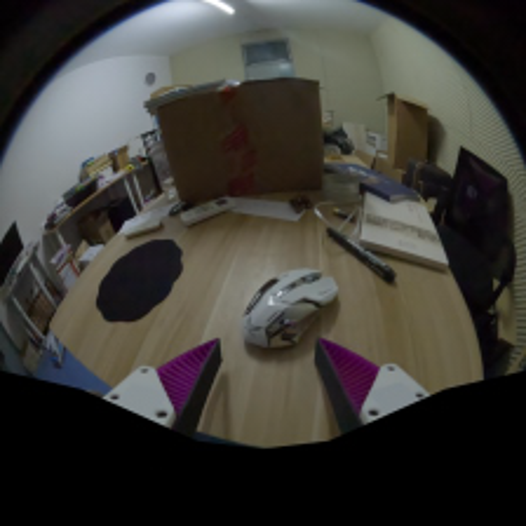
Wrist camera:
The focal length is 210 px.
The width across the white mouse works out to 6.3 cm.
